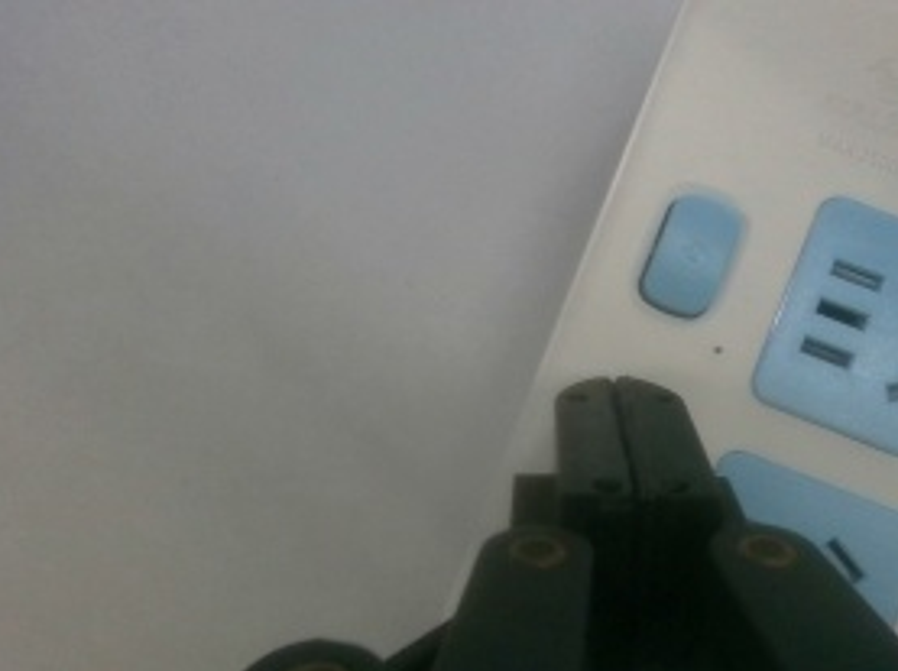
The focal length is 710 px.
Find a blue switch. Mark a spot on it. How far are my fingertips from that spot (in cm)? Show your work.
Where the fingertips would meet: at (605, 429), depth ~ 11.2 cm
Blue switch: at (692, 257), depth ~ 11.0 cm
Ahead = object depth - fingertip depth = 11.0 - 11.2 = -0.2 cm
Right of the fingertips ~ 1.3 cm
Down from the fingertips ~ -2.7 cm
Distance = sqrt(ahead**2 + right**2 + down**2) = sqrt((-0.2)**2 + 1.3**2 + (-2.7)**2) = 3.0 cm
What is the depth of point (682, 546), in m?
0.076
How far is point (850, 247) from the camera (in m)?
0.110
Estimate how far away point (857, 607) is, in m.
0.062
